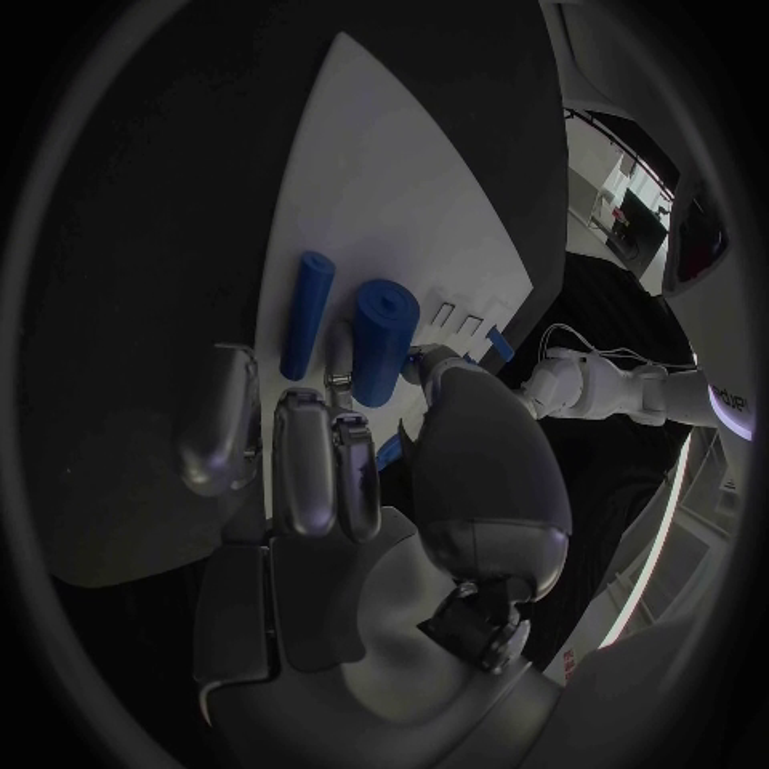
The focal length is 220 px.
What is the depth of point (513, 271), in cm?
20.8
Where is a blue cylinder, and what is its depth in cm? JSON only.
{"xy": [316, 273], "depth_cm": 7.0}
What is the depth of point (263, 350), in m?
0.096
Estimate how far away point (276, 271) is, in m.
0.075
